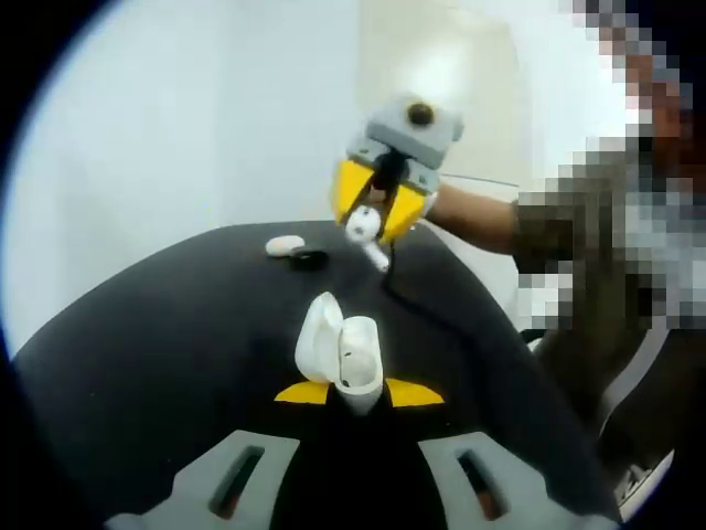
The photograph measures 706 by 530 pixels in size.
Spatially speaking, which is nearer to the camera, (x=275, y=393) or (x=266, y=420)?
(x=266, y=420)

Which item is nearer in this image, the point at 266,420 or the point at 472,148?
the point at 266,420

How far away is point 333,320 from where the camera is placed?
0.110m

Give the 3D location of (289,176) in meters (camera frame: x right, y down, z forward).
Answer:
(-0.231, -0.314, 0.695)

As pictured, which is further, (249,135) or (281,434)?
(249,135)

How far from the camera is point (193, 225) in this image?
1.996ft

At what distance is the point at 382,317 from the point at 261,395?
0.115 metres

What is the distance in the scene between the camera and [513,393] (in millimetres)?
102

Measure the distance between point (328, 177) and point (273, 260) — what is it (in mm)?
449

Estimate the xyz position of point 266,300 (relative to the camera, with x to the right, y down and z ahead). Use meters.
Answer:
(-0.095, 0.029, 0.223)

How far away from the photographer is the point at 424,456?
2.01 inches

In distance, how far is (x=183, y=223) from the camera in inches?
22.01

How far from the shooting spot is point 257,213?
75.1 cm

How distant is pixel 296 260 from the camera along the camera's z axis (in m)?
0.343

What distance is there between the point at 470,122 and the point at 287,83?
61.5 centimetres

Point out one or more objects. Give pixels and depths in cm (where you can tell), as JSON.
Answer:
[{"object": "open white charging case", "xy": [351, 364], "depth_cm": 10.1}, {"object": "black table", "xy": [154, 352]}, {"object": "white earphone", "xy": [364, 230], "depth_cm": 10.8}]

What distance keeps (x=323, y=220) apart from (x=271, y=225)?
0.568ft

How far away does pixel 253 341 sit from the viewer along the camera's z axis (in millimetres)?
160
